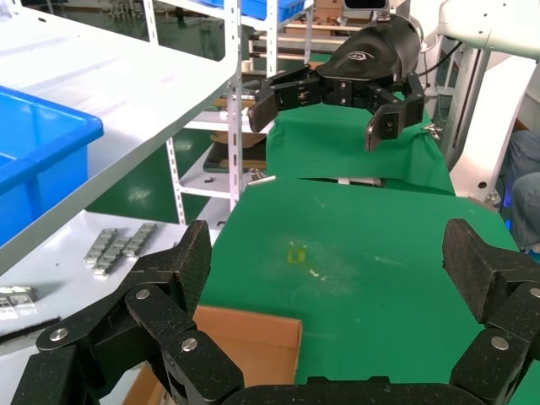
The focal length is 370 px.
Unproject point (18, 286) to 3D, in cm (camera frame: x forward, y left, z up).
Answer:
(77.4, 50.4, -16.9)

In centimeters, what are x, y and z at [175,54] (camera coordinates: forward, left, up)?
(73.8, 18.4, 29.0)

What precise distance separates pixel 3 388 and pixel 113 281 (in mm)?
248

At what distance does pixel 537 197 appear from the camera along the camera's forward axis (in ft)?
5.35

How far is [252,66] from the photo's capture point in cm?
250.8

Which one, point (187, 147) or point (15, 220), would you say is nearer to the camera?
point (15, 220)

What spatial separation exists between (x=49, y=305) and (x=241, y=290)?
40.5cm

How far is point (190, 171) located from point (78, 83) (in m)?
1.38

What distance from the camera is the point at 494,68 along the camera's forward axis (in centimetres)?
166.9

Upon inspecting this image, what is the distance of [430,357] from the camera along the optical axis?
1.698 feet

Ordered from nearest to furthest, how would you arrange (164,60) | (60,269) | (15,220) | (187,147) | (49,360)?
(49,360)
(15,220)
(164,60)
(60,269)
(187,147)

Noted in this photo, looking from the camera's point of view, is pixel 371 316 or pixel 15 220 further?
pixel 371 316

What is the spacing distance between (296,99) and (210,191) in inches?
58.45

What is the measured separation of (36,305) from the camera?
29.69 inches

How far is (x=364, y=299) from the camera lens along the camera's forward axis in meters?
0.61

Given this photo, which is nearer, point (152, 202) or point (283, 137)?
point (283, 137)

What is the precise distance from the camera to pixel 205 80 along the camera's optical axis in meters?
0.64

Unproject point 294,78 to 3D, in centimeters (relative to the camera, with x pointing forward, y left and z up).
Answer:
(37.0, -2.5, 12.5)

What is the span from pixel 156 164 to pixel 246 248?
7.284ft

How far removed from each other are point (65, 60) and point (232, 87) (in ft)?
0.93

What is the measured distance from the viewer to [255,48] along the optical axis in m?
2.63

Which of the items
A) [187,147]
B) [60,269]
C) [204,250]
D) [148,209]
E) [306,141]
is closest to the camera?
[204,250]

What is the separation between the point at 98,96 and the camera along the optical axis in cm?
55.2
